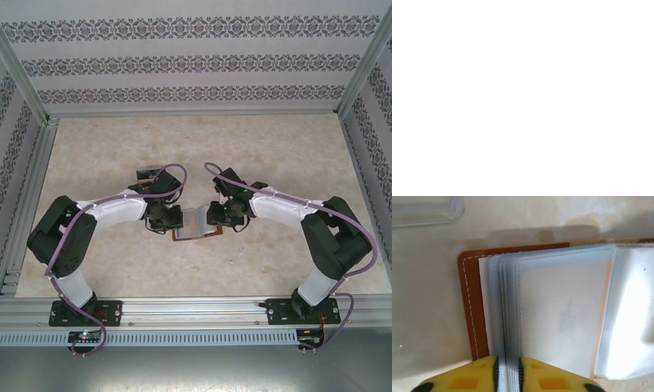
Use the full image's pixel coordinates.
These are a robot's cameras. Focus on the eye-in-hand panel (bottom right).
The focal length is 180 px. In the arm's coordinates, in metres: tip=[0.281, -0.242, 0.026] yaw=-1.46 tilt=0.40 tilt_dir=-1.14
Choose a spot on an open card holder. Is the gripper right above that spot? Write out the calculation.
Open card holder: at (472, 308)
Where the gripper would land: (508, 364)
Error right in the picture ≈ -0.016 m
Error up in the picture ≈ 0.032 m
Picture right, in the arm's axes = (cos(yaw), sin(yaw)) = (cos(-1.46), sin(-1.46)) = (0.111, -0.994)
Picture up, in the arm's axes = (-sin(yaw), cos(yaw)) = (0.994, 0.111)
Move = error right × picture right + error up × picture up = -0.016 × (0.111, -0.994) + 0.032 × (0.994, 0.111) = (0.030, 0.019) m
Target = tip + move = (0.281, -0.242) + (0.030, 0.019) = (0.311, -0.223) m
Length of the move = √(0.030² + 0.019²) = 0.036 m
Lined up (within 0.02 m)? 0.036 ≥ 0.02, so no
